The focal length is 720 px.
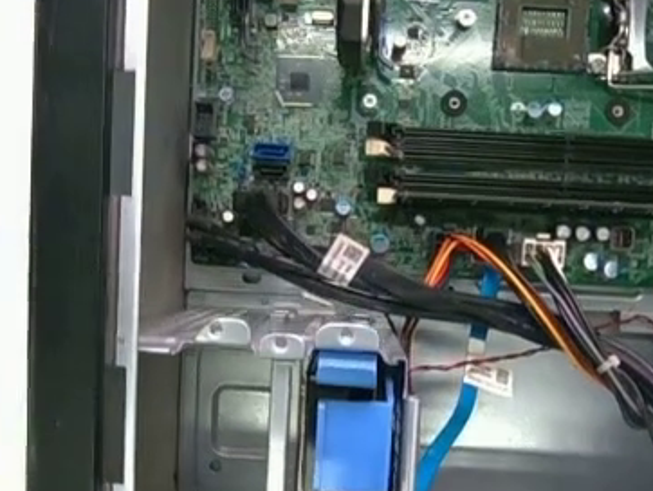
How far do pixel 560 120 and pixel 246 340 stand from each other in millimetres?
209

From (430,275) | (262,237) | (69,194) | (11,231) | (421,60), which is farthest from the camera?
(11,231)

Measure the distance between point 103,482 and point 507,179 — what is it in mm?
222

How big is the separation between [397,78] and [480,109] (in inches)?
1.62

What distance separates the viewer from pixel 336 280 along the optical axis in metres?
0.28

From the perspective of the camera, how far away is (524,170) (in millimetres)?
332

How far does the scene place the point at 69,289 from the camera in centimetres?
18.3

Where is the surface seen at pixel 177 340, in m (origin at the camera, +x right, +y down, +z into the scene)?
(-0.042, 0.027, 0.202)

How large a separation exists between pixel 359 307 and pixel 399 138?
3.50 inches

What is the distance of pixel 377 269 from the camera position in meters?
0.27

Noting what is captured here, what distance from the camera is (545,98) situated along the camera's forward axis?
1.106 ft

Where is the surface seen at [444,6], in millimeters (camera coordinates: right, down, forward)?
(54, -109, 339)

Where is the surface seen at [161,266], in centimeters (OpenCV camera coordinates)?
(-6.6, 0.9, 28.7)

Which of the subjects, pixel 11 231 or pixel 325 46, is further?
pixel 11 231

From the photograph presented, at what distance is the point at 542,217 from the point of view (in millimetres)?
330

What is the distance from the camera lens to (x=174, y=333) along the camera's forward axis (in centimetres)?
21.1

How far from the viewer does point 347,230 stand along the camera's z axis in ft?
1.11

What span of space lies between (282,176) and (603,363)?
0.530 ft

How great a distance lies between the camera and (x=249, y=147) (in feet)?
1.12

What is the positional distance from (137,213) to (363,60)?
141 mm

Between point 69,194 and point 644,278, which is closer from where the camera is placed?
point 69,194

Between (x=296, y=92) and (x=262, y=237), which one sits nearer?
(x=262, y=237)

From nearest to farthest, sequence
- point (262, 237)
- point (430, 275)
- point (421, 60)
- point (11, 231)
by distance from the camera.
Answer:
point (430, 275), point (262, 237), point (421, 60), point (11, 231)
